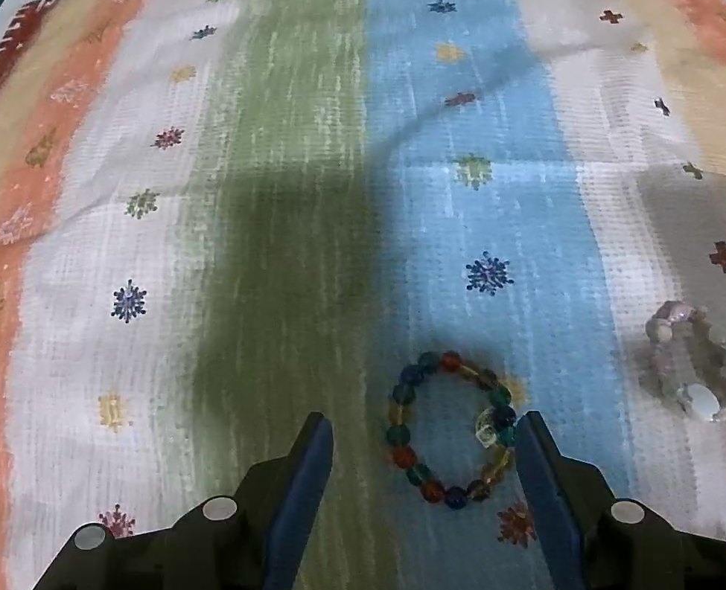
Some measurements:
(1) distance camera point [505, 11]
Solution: 294 millimetres
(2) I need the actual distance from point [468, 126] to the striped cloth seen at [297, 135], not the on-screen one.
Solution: 99 millimetres
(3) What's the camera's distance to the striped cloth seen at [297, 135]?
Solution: 257 millimetres
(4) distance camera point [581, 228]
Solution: 216 millimetres
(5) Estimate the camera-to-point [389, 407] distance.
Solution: 192 millimetres
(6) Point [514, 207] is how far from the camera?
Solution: 225 millimetres
